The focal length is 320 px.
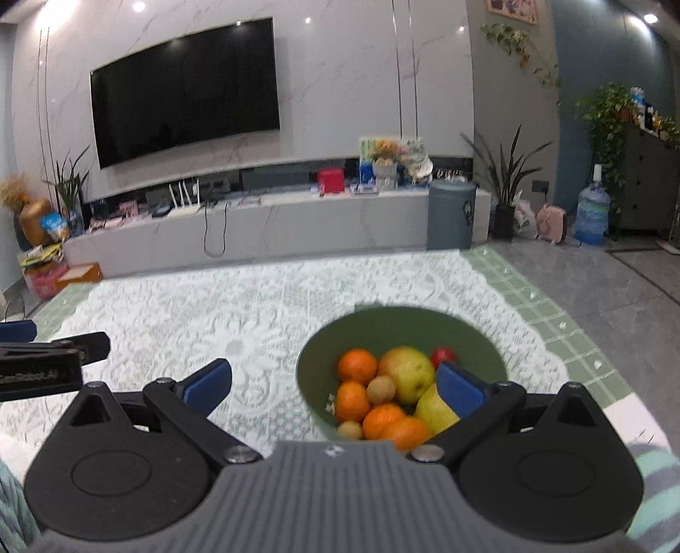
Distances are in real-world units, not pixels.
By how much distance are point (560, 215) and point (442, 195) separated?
3.194 feet

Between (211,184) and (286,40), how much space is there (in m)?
0.980

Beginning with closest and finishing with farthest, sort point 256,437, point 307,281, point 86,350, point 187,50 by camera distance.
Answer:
point 86,350 < point 256,437 < point 307,281 < point 187,50

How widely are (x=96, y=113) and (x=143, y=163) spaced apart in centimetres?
51.2

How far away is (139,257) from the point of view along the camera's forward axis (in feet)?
5.477

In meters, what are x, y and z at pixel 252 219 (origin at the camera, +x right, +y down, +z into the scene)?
(-0.442, -0.360, 1.640)

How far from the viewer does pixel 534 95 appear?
5.141 feet

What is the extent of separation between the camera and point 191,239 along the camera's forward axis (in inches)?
65.12

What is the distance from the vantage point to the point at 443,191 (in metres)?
1.439

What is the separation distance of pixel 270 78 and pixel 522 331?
1.687 metres

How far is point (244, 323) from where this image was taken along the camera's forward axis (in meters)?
0.489

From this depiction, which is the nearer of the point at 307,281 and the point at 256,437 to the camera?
the point at 256,437

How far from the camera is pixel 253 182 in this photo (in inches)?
72.09

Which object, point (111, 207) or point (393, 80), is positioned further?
point (111, 207)

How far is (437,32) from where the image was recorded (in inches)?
55.07

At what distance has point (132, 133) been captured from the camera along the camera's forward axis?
1.467 m

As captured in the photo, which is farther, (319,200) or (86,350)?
(319,200)

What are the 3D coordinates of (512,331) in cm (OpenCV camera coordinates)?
(26.6, 6.7, 42.4)

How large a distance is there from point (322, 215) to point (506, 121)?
4.551ft

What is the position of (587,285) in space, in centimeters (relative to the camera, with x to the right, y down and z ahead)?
(132.5, -0.5, 129.1)

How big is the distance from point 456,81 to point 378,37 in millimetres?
548

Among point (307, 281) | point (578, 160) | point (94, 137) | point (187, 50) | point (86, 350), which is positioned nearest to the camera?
point (86, 350)

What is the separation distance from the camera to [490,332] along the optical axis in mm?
427
